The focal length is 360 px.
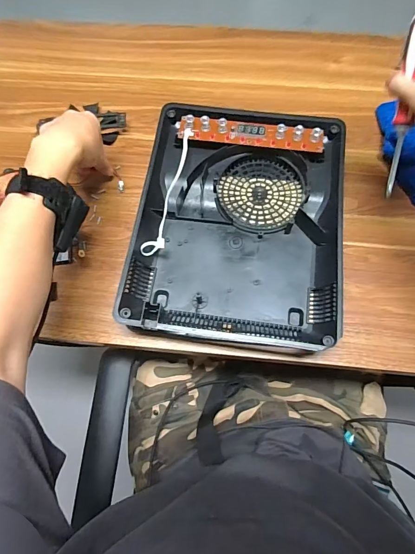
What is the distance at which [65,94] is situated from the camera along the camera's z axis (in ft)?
2.091

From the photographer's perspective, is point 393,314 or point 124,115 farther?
point 124,115

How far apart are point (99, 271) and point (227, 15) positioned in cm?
221.9

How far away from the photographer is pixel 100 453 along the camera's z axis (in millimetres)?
517

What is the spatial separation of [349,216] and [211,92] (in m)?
0.317

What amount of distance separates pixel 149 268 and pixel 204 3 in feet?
7.237

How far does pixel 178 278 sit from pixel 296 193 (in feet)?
0.709

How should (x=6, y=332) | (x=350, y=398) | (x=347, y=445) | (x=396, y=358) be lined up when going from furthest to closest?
(x=350, y=398) > (x=347, y=445) > (x=396, y=358) > (x=6, y=332)

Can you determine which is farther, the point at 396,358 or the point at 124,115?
the point at 124,115

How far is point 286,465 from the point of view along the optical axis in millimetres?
467

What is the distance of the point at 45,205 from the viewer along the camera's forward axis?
37.0 cm

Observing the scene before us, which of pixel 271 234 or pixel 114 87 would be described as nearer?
pixel 271 234

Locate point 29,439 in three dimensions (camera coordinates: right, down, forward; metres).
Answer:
(-0.141, 0.129, 0.283)

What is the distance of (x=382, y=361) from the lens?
46.4 centimetres

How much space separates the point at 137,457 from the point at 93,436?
106mm

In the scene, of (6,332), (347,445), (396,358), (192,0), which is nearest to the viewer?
(6,332)

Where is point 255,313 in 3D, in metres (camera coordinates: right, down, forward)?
(0.063, 0.047, 0.472)

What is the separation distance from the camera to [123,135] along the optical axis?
23.43 inches

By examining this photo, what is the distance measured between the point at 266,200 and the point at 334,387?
1.131ft

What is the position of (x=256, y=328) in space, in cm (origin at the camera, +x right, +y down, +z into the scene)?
(6.5, 6.8, 46.8)

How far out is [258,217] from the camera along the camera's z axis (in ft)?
1.694

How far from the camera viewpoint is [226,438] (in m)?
0.558

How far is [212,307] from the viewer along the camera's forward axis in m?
0.472
